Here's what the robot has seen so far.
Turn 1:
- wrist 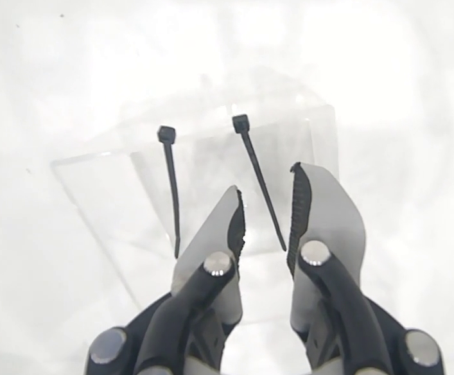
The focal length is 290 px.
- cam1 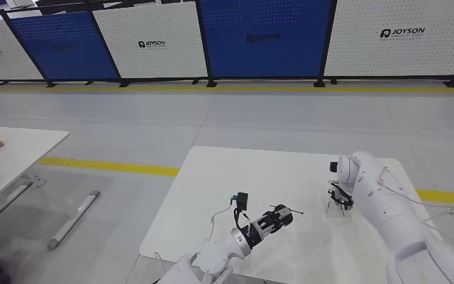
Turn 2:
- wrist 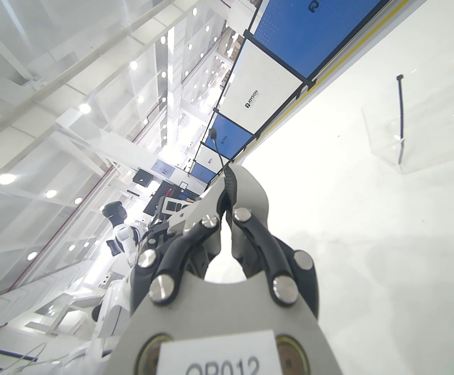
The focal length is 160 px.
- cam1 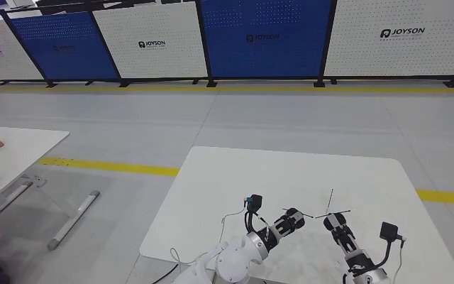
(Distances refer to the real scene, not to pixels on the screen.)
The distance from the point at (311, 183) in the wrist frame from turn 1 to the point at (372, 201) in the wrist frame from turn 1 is 5.8 cm.
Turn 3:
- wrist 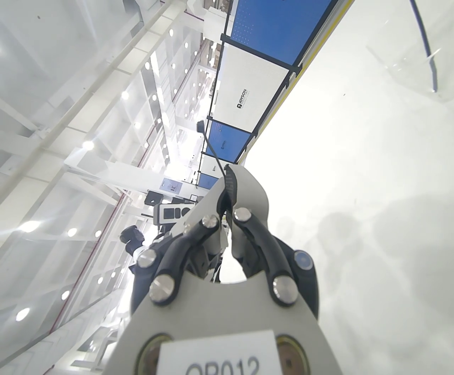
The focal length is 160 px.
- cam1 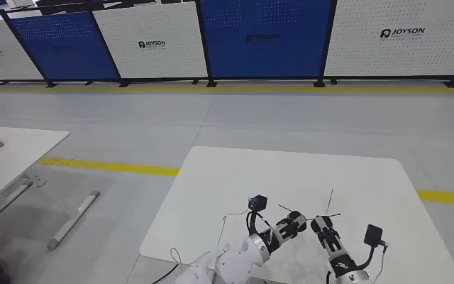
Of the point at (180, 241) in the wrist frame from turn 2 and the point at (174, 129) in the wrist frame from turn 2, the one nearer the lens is the point at (180, 241) in the wrist frame from turn 2.
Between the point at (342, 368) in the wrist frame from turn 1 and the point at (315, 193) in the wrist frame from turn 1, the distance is 5.4 cm.
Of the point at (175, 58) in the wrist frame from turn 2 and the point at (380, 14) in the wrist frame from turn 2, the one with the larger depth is the point at (175, 58) in the wrist frame from turn 2.
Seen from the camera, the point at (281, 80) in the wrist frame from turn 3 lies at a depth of 181.4 cm.
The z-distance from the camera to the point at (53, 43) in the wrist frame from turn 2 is 268.1 cm.
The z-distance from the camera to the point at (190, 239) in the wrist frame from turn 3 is 8.0 cm.
